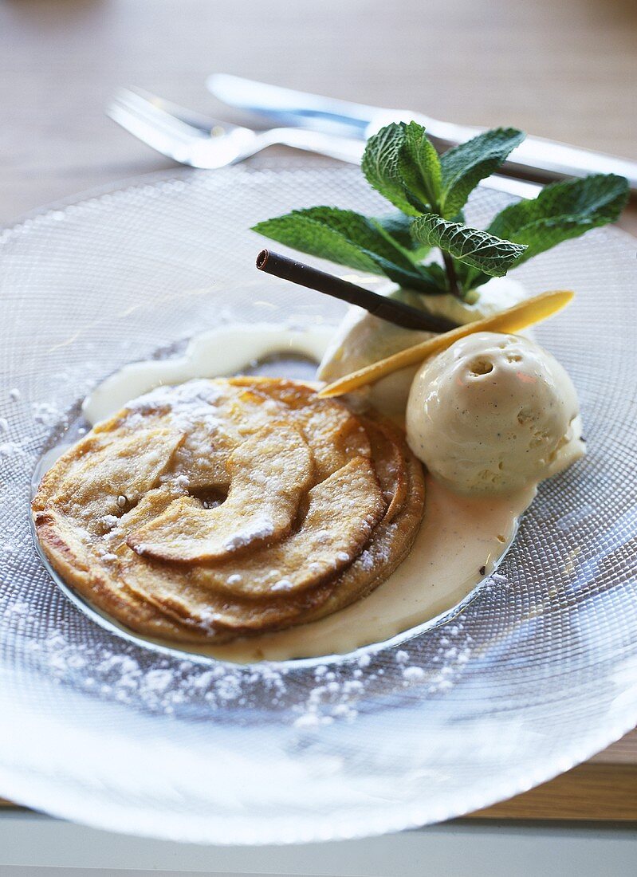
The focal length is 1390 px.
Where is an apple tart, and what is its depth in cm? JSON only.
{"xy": [230, 509], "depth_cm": 38.2}
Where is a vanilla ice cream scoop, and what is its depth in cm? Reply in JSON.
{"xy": [493, 414], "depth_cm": 39.0}
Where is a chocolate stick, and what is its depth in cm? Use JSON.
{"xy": [351, 294], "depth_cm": 41.9}
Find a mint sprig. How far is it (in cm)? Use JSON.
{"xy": [442, 214], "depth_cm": 42.2}
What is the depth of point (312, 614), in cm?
36.4
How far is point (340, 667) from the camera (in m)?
0.356
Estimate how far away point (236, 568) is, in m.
0.368
